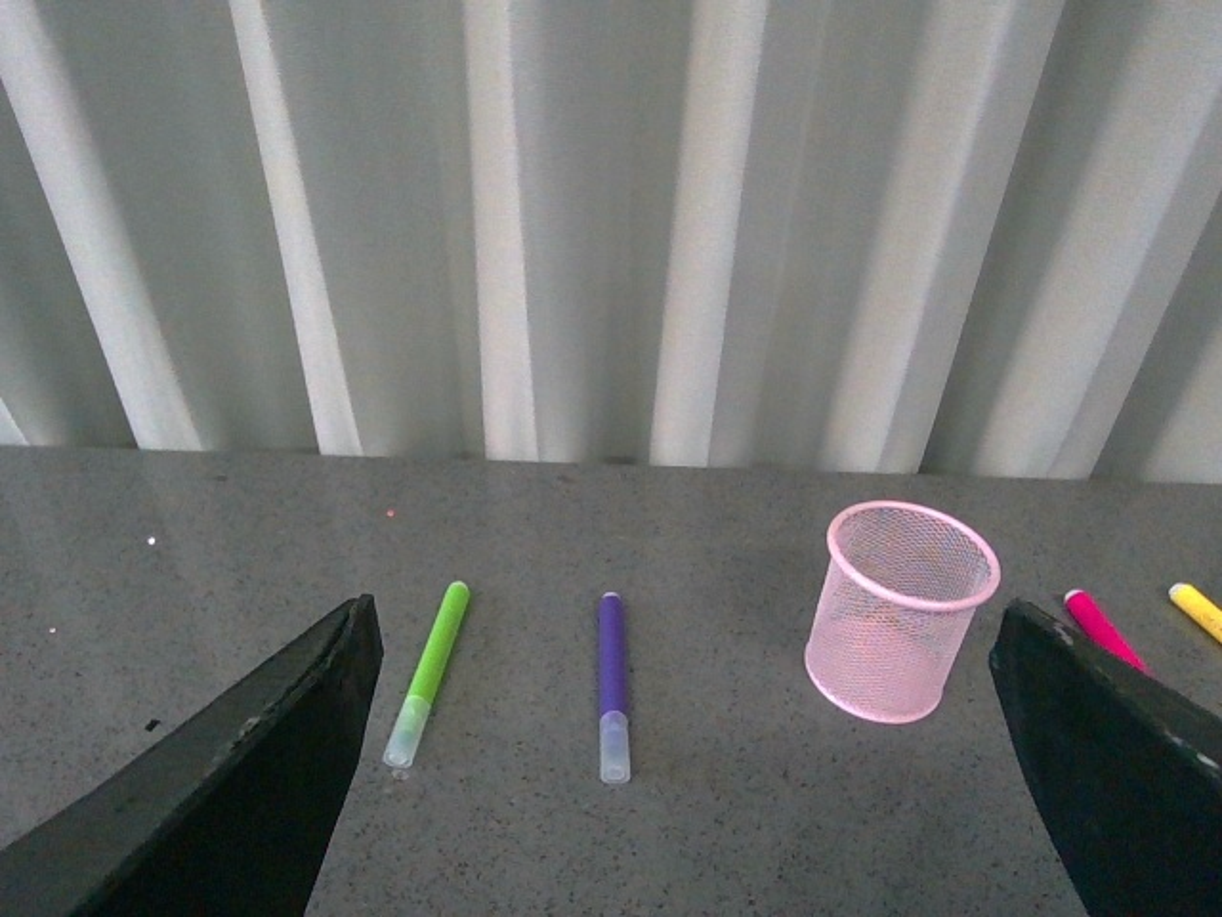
The range from the camera to the cup is 462 mm.
In the real world, the longest dimension of the cup is about 129 mm.
The distance from the camera to the pink pen at pixel (1079, 602) is 520 mm.
